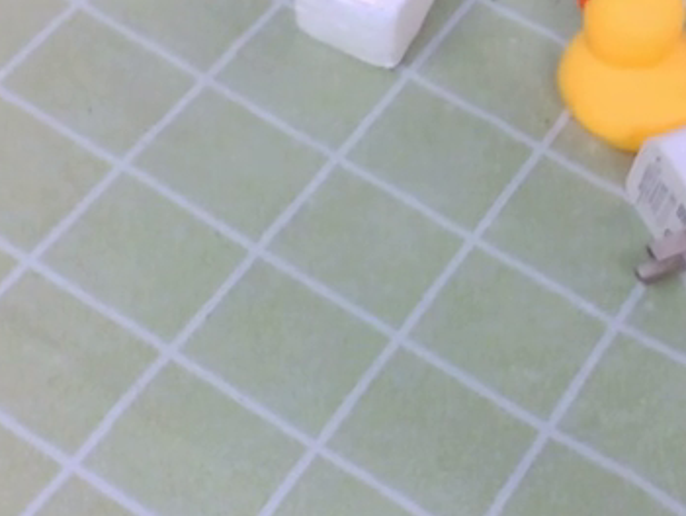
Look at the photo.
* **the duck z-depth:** 36.0 cm
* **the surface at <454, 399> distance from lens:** 33.2 cm
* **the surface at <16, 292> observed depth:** 34.1 cm
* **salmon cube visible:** NO
